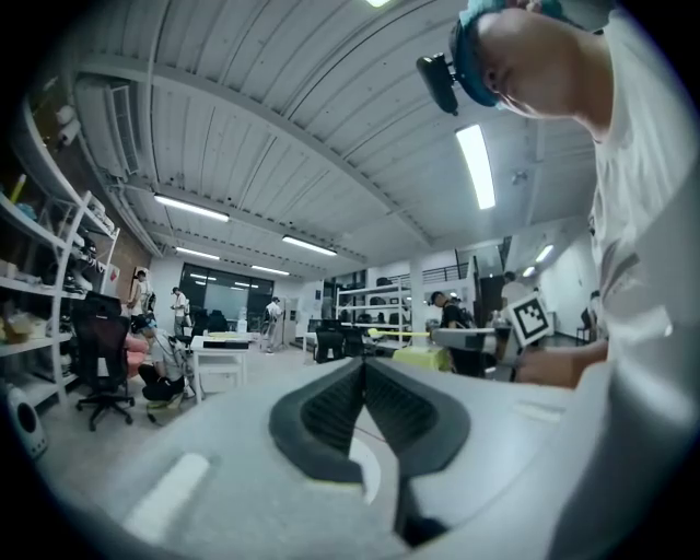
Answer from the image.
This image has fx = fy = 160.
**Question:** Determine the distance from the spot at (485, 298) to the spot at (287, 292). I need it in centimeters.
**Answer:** 792.0 cm.

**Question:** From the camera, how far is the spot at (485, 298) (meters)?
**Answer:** 5.863 m.

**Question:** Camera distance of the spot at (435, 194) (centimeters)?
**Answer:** 214.3 cm.

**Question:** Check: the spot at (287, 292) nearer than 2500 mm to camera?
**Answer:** Nope.

